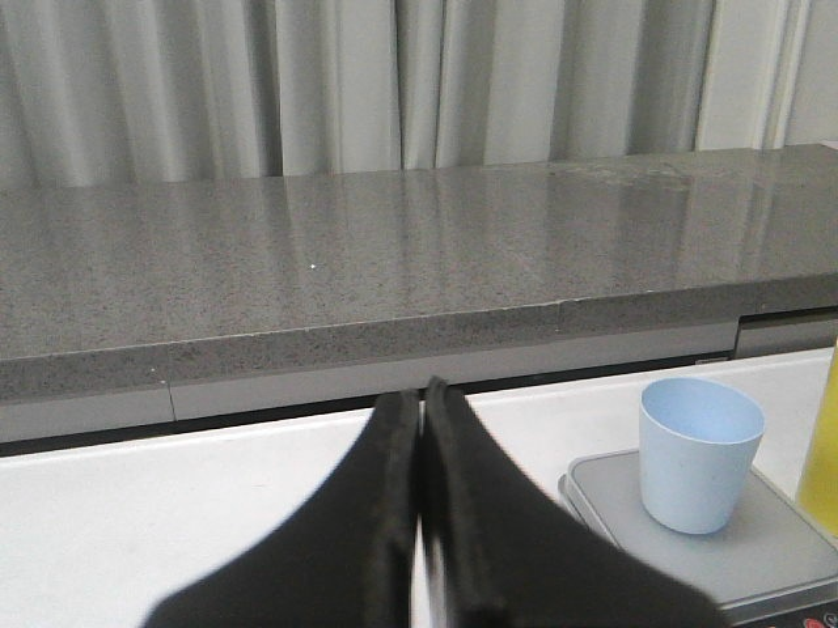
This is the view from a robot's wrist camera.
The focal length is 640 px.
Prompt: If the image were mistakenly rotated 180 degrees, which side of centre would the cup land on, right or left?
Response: Left.

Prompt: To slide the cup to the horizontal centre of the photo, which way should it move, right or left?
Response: Left.

